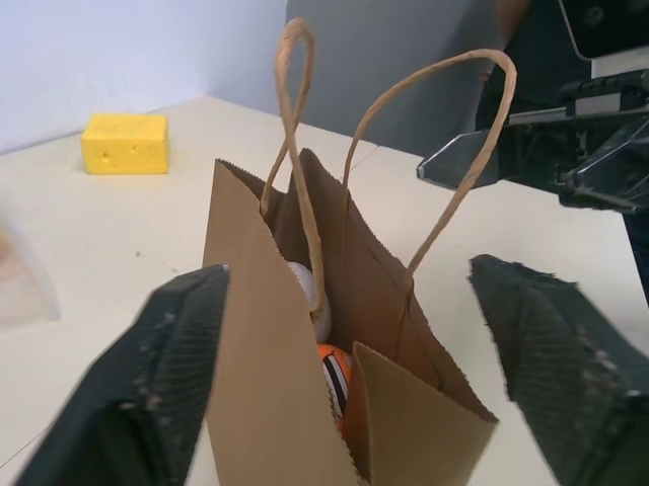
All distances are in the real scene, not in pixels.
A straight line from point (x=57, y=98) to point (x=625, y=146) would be 27 inches long.
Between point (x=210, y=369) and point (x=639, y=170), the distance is 6 inches.
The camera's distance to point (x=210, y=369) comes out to 3 inches.
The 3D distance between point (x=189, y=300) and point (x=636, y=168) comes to 6 inches.
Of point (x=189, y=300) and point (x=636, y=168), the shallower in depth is point (x=189, y=300).
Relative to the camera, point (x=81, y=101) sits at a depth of 23 inches.
